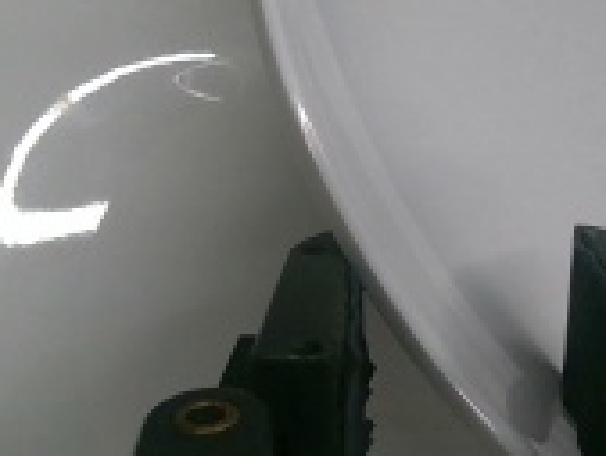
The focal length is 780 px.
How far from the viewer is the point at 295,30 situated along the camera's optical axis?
102 millimetres

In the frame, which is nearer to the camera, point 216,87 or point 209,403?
point 209,403

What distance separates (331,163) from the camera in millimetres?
94

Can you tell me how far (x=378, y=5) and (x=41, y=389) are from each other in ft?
0.277

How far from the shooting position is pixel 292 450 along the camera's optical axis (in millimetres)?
75

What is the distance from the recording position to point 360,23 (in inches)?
4.83

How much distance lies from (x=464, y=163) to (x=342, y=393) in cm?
5.9

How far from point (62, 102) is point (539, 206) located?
9.6 cm

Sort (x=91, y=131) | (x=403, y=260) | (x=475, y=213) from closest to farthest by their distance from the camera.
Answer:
(x=403, y=260)
(x=475, y=213)
(x=91, y=131)

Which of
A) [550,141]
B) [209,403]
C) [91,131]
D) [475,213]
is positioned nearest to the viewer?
[209,403]

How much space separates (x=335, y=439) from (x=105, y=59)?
11.9 cm

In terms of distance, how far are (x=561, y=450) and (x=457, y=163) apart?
5.1 centimetres

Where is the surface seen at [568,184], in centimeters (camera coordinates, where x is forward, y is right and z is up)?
(13.9, 4.9, 0.8)

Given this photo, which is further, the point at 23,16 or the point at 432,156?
the point at 23,16

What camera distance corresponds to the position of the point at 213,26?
7.35 inches

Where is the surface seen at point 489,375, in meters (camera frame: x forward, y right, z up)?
(0.093, 0.023, -0.018)

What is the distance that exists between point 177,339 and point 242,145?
50 millimetres

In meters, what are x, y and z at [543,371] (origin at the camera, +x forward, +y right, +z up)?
(0.100, 0.032, -0.019)

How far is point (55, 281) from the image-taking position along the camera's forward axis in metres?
0.146

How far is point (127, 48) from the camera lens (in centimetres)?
17.4

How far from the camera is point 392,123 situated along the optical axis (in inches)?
4.62

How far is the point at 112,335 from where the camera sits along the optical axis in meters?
0.146
